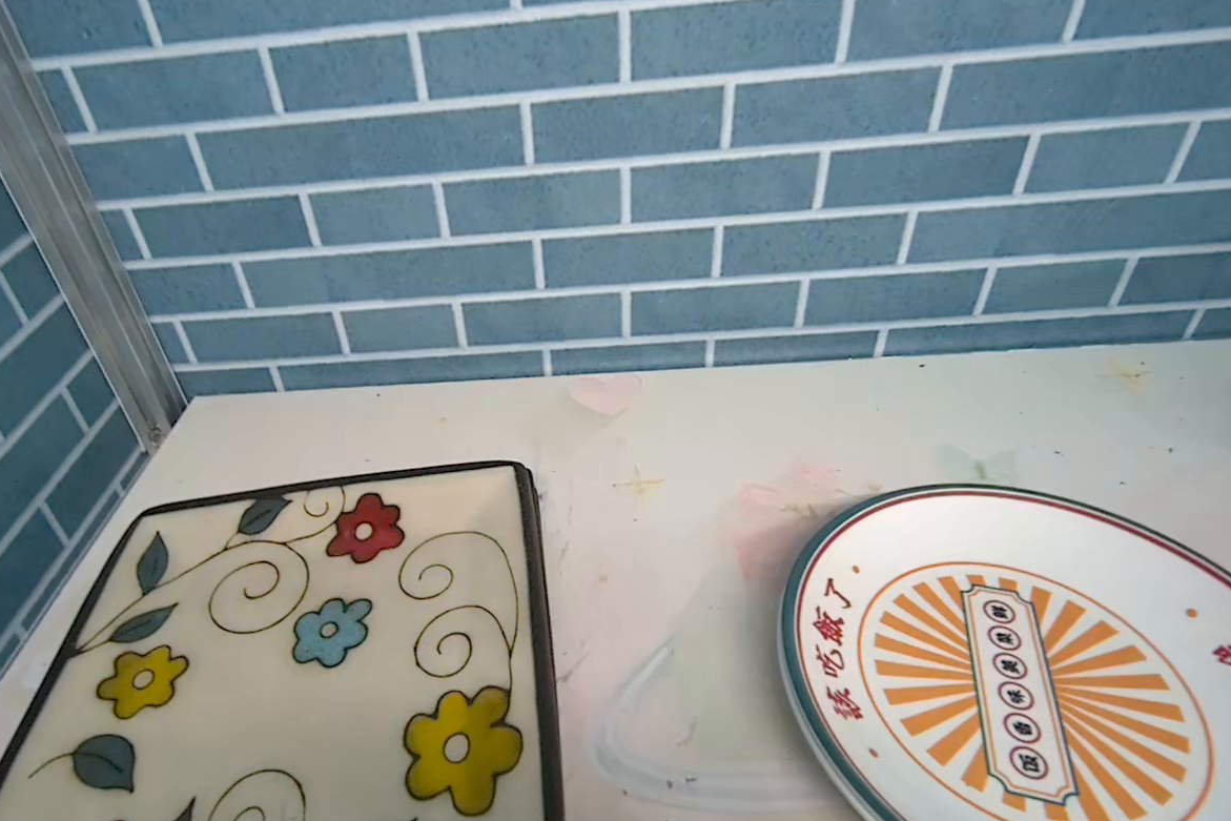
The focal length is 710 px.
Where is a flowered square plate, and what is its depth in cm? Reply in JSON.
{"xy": [303, 669], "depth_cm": 32.9}
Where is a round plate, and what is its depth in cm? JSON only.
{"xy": [1060, 699], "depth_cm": 29.2}
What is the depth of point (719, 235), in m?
0.47
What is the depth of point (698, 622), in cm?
34.4
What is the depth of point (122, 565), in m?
0.38
